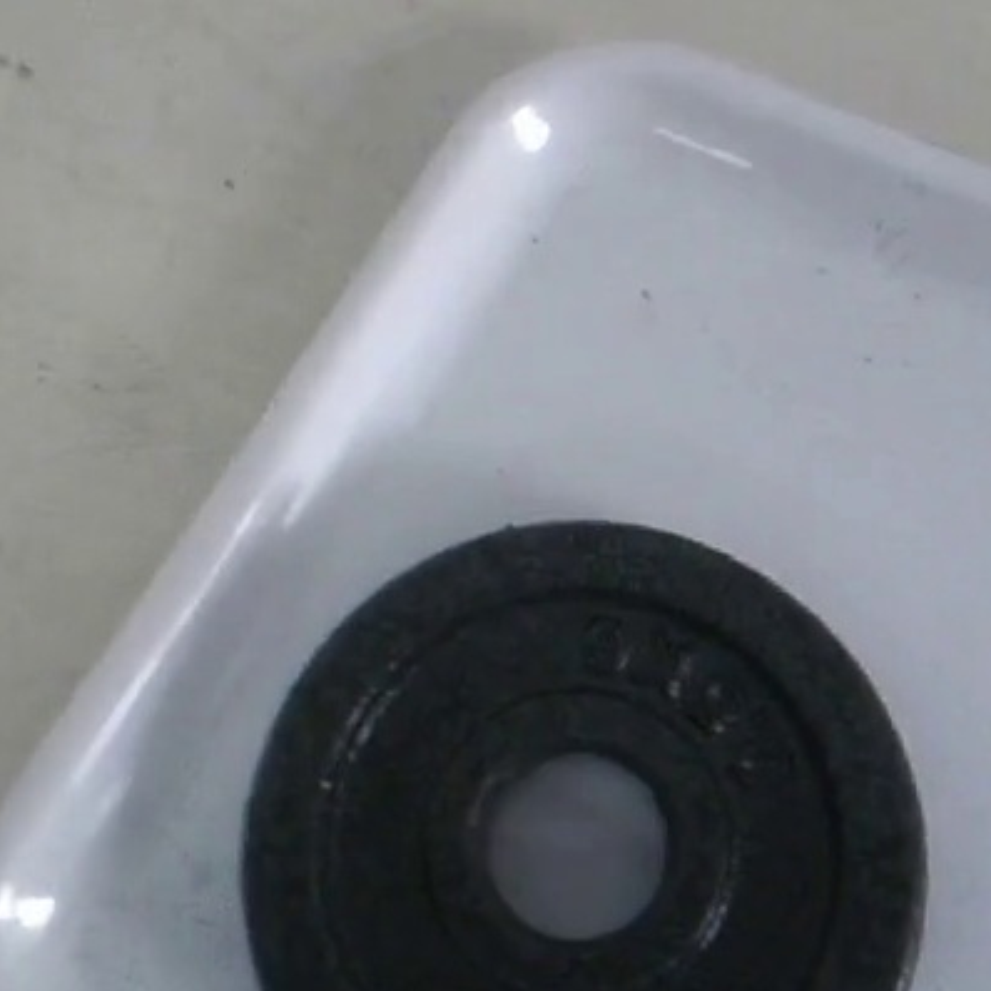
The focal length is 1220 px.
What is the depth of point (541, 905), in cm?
15.9
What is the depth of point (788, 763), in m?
0.15
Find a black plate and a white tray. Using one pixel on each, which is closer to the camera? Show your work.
Black plate: pixel (392, 850), depth ≈ 15.4 cm
White tray: pixel (763, 327), depth ≈ 18.6 cm
Depths: 15.4 < 18.6
Answer: black plate
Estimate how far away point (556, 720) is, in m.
0.16
